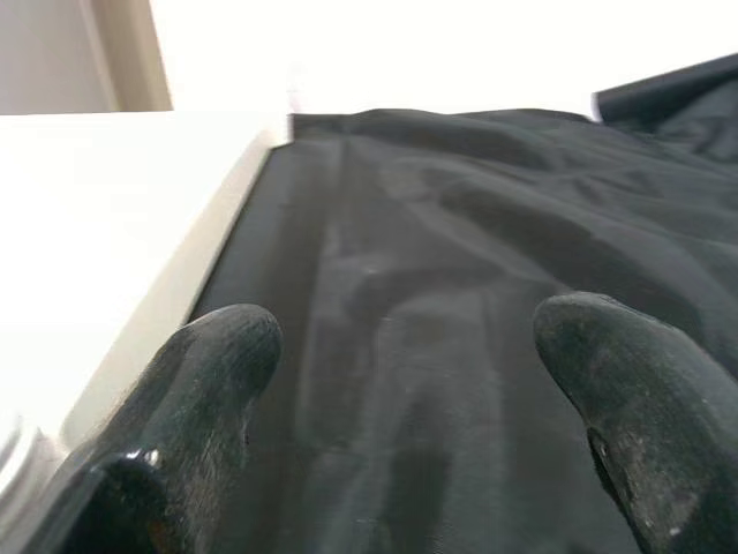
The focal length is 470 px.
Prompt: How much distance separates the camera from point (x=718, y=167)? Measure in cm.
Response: about 38.4 cm

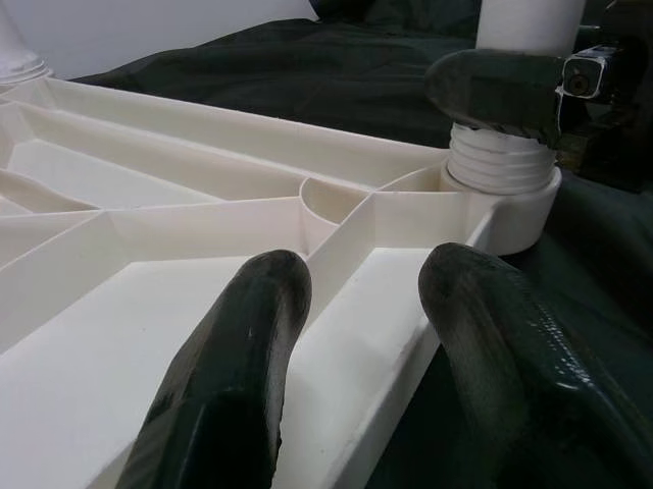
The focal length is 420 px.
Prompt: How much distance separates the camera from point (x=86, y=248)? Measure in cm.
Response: about 17.9 cm

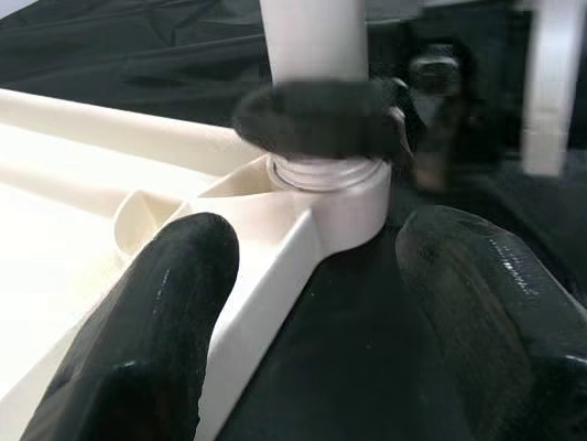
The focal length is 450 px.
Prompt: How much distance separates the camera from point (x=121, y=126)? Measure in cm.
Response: about 24.3 cm

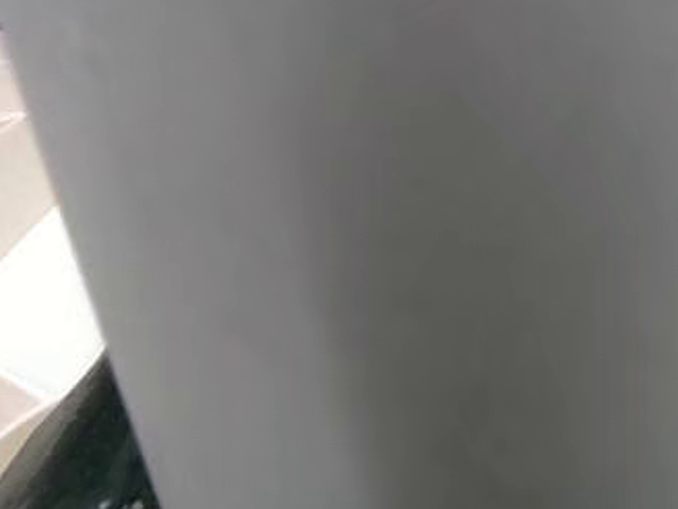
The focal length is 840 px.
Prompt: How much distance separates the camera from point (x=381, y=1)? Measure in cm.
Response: about 4.5 cm

